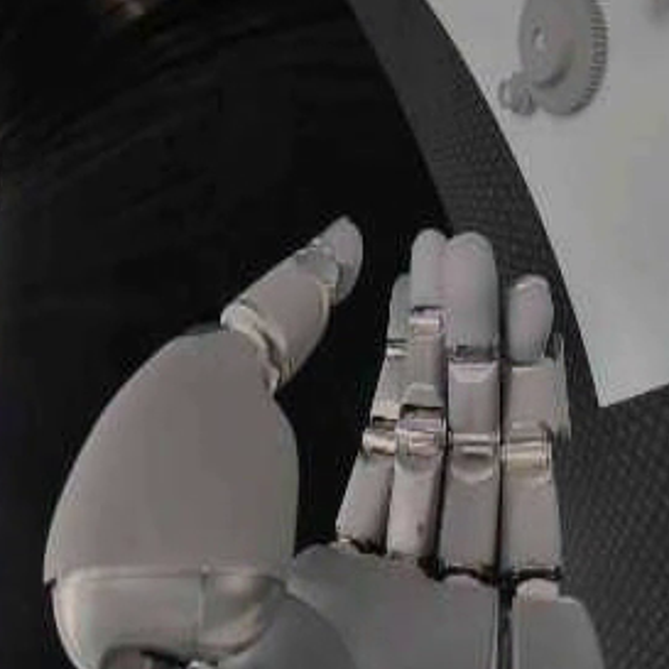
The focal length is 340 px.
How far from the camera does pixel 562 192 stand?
0.552 feet

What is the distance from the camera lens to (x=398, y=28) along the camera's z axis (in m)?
0.361

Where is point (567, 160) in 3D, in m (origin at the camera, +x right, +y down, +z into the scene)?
(0.134, -0.082, 0.157)

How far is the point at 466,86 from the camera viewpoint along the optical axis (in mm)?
251

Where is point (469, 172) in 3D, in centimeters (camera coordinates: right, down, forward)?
(12.7, -12.3, 29.0)

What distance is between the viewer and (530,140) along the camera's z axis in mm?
185

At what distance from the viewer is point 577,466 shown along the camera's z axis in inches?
7.55

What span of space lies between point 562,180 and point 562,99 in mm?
41

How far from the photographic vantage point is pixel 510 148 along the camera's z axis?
0.704 ft

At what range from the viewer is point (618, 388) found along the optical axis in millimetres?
145

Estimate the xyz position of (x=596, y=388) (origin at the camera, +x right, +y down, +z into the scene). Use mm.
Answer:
(158, 24, 163)

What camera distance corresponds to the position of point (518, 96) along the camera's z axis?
0.548ft

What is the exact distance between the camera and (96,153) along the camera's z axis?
1.085m
